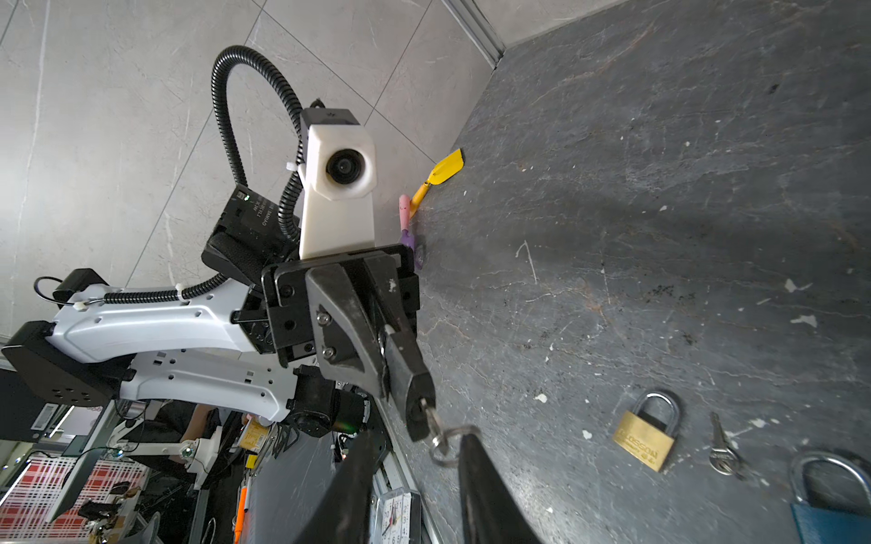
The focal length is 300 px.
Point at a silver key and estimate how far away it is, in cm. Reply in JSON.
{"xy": [724, 459], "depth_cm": 20.9}
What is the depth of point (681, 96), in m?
0.33
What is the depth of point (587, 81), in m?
0.45
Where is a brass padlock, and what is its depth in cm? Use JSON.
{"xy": [639, 437], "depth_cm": 24.0}
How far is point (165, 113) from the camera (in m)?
0.55
